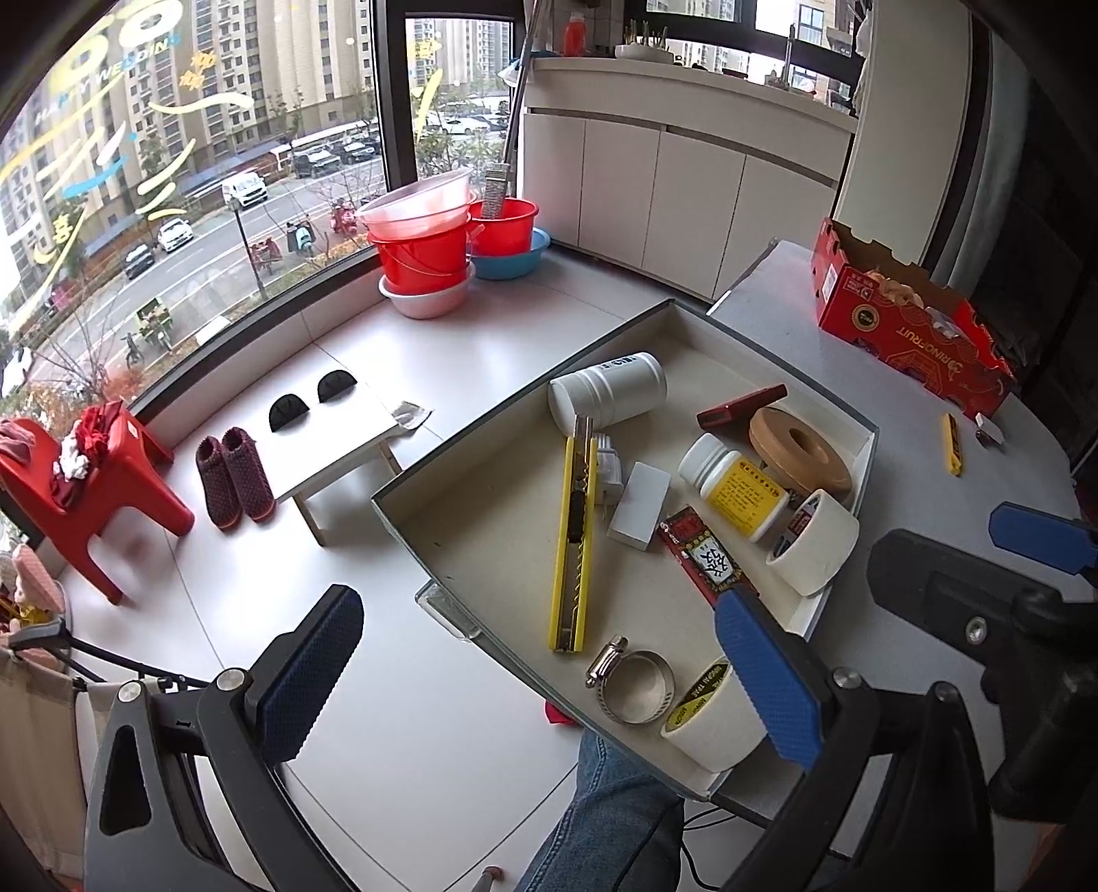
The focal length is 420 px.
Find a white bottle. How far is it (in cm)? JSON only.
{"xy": [608, 392], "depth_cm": 24.1}
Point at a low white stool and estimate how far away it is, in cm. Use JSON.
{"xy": [329, 439], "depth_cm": 72.6}
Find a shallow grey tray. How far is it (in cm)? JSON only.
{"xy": [866, 439], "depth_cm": 25.4}
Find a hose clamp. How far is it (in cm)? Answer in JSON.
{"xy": [634, 675], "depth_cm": 17.8}
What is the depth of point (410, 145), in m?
1.08
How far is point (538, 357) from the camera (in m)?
1.17
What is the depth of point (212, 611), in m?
0.68
